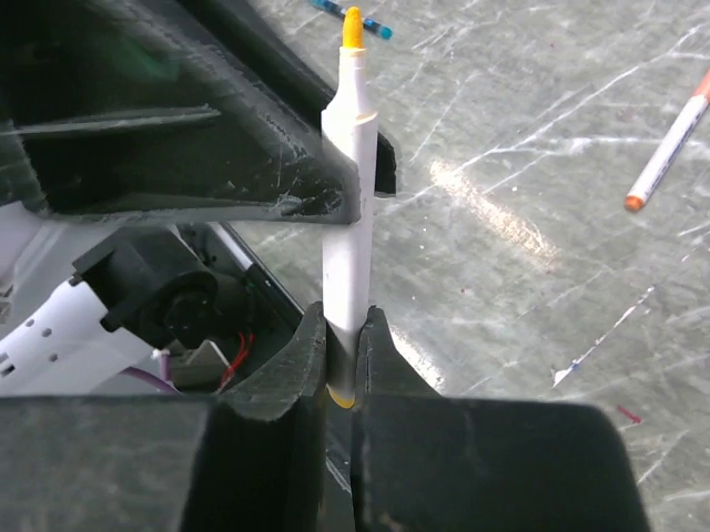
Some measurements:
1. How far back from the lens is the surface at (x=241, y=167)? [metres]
approx. 0.088 metres
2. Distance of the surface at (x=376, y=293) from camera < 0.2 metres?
no
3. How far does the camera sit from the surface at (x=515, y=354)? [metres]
approx. 0.338 metres
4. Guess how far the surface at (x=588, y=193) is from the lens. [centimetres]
approx. 33.8 centimetres
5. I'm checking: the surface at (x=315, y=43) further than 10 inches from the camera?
yes
